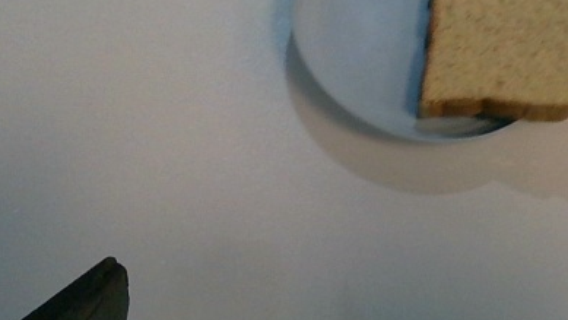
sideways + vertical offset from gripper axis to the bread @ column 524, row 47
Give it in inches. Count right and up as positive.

[5.2, -2.3]

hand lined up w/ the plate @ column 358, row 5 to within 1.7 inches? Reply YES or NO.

NO

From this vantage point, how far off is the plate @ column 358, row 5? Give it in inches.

17.1

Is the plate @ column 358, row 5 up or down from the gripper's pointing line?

down

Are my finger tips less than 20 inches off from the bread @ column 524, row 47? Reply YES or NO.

YES

